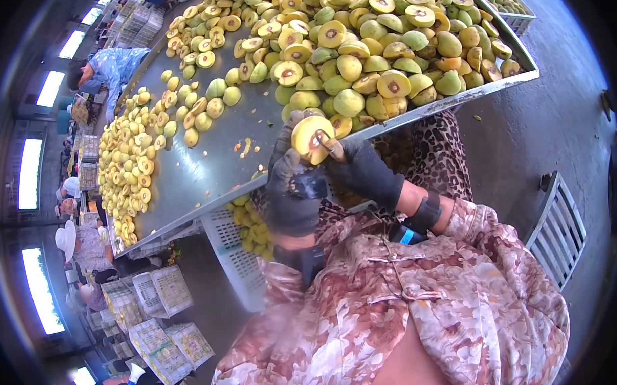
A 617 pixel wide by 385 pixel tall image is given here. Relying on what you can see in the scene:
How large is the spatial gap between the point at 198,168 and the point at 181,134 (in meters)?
0.17

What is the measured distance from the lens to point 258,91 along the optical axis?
0.52 meters

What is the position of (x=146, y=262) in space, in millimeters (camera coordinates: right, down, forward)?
(-1269, 551, 1194)

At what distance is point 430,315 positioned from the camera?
0.401 feet

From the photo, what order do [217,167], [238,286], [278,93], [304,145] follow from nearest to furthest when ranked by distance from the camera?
[304,145] < [278,93] < [217,167] < [238,286]

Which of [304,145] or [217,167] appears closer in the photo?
[304,145]

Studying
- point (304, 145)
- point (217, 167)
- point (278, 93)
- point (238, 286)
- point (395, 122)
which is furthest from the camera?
point (238, 286)

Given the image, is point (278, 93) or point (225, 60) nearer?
point (278, 93)

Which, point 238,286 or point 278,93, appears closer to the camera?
point 278,93

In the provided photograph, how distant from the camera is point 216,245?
0.76 metres

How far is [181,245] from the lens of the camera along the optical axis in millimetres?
1101

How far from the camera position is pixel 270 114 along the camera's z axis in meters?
0.50

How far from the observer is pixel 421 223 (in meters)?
0.27

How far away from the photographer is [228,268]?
75.0 cm

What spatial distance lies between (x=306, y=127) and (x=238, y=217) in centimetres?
72.5

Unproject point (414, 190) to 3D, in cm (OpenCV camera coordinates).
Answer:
(14.9, -0.3, 26.7)

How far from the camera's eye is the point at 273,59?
0.47 m

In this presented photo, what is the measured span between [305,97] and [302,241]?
29.6cm

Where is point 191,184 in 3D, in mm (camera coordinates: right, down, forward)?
(-387, -24, 612)

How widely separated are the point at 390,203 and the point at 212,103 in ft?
1.81

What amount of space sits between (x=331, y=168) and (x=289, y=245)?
0.14 metres

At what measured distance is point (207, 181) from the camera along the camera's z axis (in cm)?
58.6

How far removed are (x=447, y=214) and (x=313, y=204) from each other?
201mm
